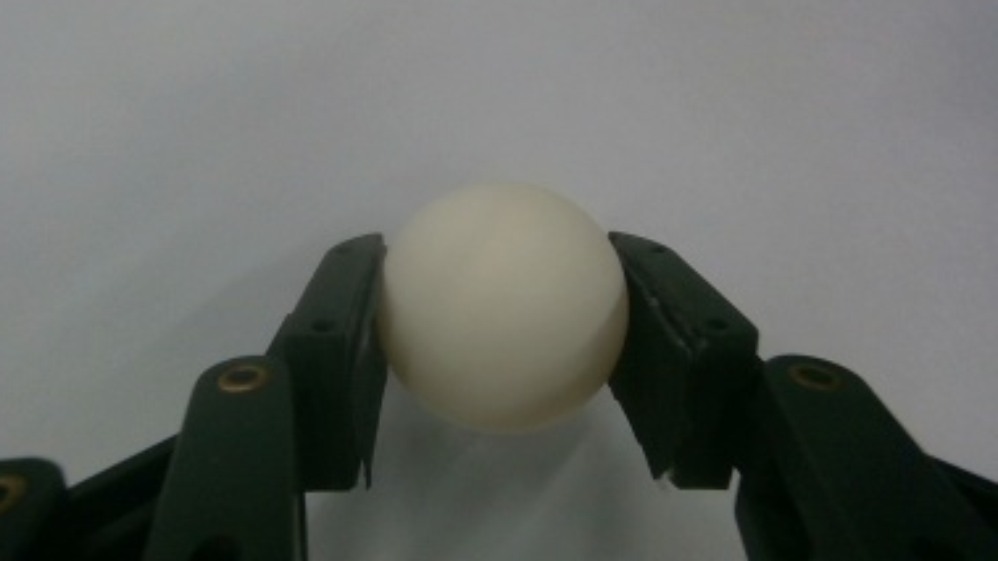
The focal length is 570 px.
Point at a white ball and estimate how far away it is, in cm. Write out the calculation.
Location: (504, 312)
Edges: (380, 308), (625, 308)
Size in pixels = 625 - 380 = 245 px
Actual size ~ 3.5 cm
Depth = focal length * actual size / size in pixels = 570 * 3.5 / 245 = 8.1 cm
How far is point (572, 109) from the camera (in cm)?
15.8
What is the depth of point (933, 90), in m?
0.178
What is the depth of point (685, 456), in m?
0.072
